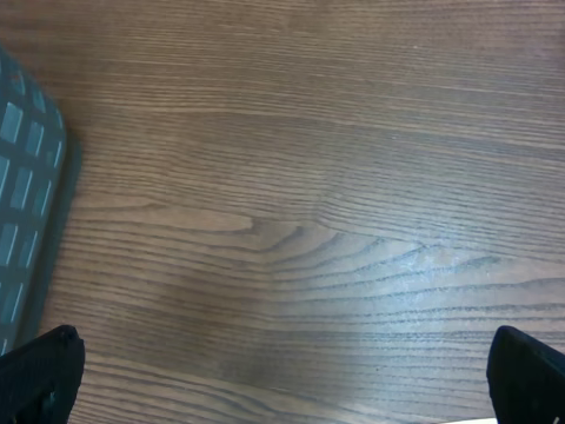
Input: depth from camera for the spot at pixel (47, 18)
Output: 36.8 cm or so.
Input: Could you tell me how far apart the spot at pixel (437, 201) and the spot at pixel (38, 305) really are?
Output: Around 32.2 cm, point to point.
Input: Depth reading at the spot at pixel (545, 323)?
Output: The depth is 27.2 cm.
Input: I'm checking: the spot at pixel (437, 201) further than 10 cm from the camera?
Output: Yes.
